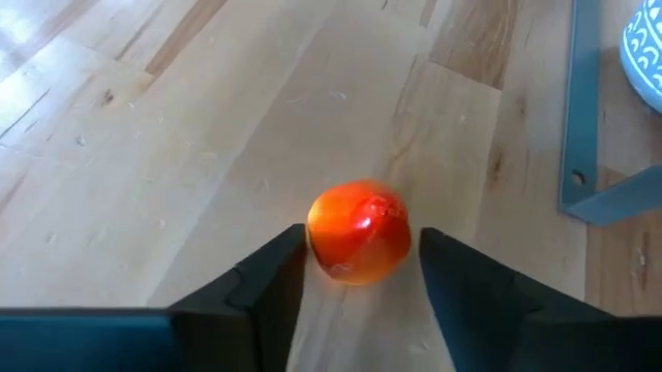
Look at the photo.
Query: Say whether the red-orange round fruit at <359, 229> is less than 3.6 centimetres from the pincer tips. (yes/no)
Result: yes
